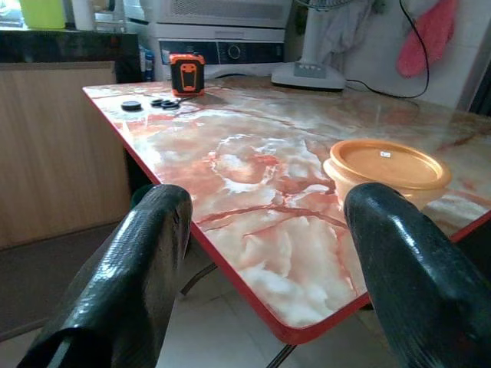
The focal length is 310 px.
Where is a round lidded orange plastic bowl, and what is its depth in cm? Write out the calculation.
Location: (390, 169)
Opposite edges: (327, 173), (450, 174)
Span in pixels = sqrt((450 - 327)**2 + (174 - 173)**2) = 123 px
Real span ~ 12.5 cm
Distance from the camera = focal length * real span / span in pixels = 310 * 12.5 / 123 = 31.5 cm
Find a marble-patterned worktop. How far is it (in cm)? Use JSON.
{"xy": [254, 152], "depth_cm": 47.5}
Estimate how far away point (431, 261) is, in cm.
6.3
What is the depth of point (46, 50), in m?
0.962
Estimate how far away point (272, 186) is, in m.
0.388
